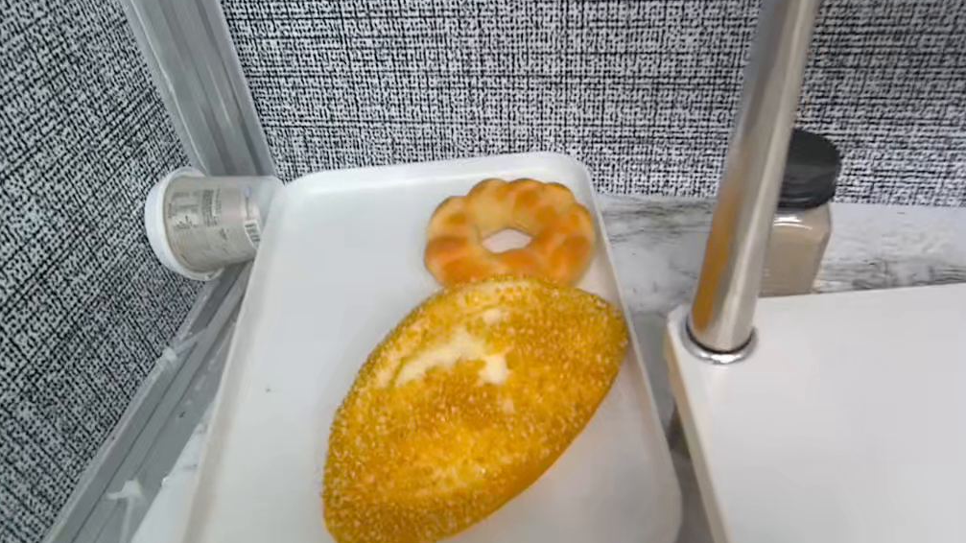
Question: The tipped bottle or the bread loaf: which one is farther away from the camera?
Answer: It's the tipped bottle.

Question: I'm about to grab the tipped bottle. How wide is it?
Answer: That'd be about 7.5 cm.

Question: How far away does the white tray sit from the point where this was shot?
Answer: Around 33.4 cm.

